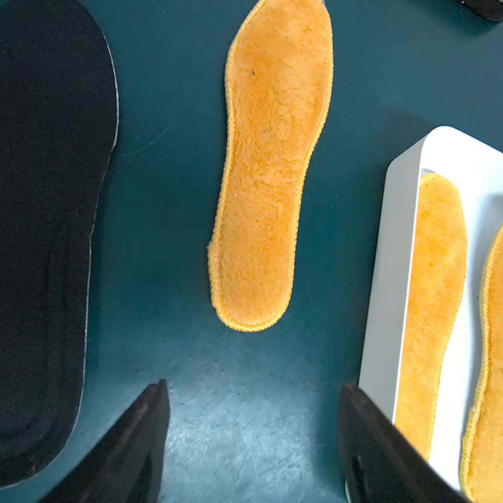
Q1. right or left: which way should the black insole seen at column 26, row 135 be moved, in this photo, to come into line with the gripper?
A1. right

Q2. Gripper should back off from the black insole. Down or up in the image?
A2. down

